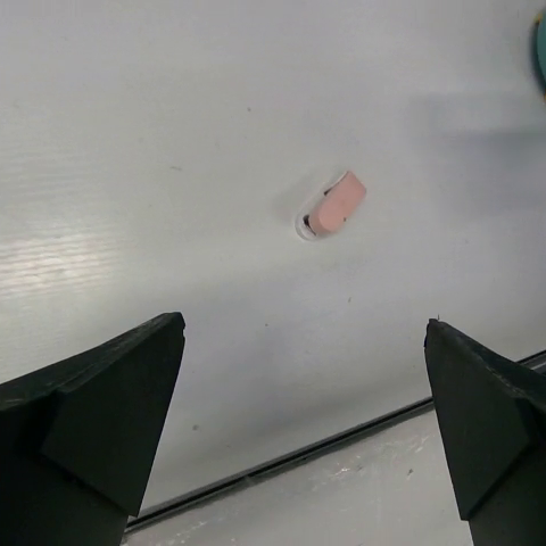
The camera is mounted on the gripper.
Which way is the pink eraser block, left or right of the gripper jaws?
Right
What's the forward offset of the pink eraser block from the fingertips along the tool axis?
About 18.9 cm
